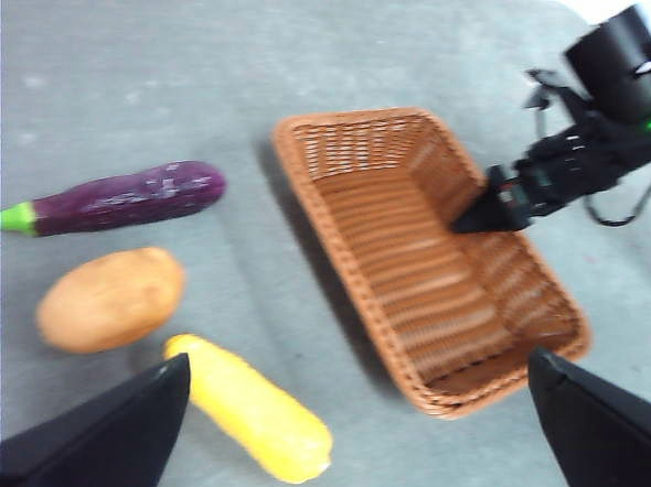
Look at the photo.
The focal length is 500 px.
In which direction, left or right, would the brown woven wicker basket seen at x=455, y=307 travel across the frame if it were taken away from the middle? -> right
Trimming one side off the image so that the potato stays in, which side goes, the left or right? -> right
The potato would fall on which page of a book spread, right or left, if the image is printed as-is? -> left
